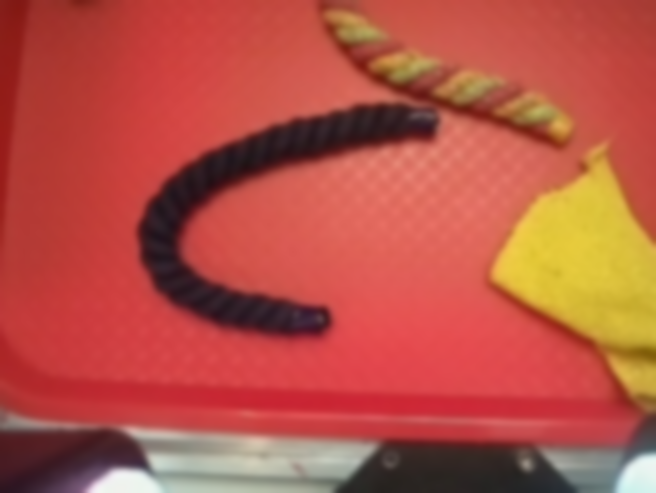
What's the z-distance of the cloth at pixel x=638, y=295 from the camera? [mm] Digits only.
263

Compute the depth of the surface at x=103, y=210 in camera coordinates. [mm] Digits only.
313

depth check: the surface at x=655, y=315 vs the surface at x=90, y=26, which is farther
surface at x=90, y=26

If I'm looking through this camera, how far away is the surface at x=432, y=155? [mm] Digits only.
300

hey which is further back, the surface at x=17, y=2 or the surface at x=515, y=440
surface at x=17, y=2

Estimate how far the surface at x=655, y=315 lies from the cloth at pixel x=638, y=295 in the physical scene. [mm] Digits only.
11

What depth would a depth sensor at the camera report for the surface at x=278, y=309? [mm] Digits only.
293

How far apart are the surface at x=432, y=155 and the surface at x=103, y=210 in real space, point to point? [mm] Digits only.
168

